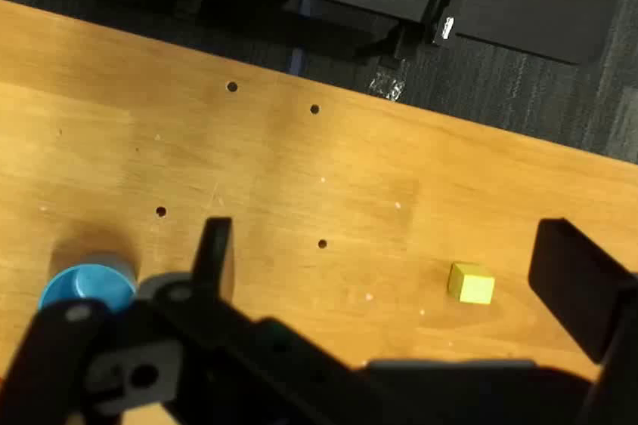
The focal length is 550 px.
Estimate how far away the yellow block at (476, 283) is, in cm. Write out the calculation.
Actual span ≈ 4.6 cm
Edge pixels: (448, 280), (493, 286)
Span in pixels = √((493 - 448)² + (286 - 280)²) = 45 px
Depth = focal length × actual span / span in pixels = 550 × 4.6 / 45 = 56.2 cm
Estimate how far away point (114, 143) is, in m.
0.510
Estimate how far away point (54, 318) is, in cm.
10.3
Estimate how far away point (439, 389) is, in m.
0.091
